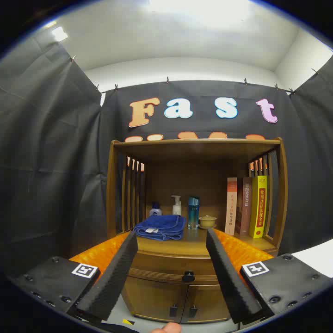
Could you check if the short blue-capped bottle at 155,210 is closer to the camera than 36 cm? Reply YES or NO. NO
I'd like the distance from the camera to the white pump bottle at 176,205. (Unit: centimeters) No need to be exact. About 74 cm
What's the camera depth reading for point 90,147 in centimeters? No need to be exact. About 117 cm
